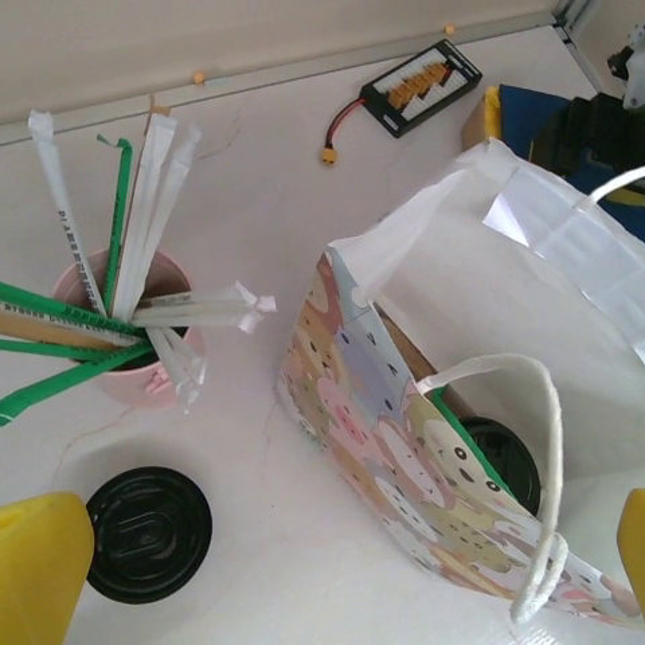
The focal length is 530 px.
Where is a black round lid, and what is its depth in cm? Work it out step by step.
Position in the image: (145, 534)
Opposite edges: (149, 466), (149, 602)
Span in pixels = 602 - 466 = 136 px
True span ≈ 9.0 cm
Depth = focal length * true span / span in pixels = 530 * 9.0 / 136 = 35.1 cm
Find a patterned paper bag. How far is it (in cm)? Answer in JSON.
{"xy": [371, 390], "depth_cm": 24.9}
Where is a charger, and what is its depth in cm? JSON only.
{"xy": [418, 90], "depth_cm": 59.1}
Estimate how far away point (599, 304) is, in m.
0.292
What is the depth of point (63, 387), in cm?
28.7
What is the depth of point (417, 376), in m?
0.447
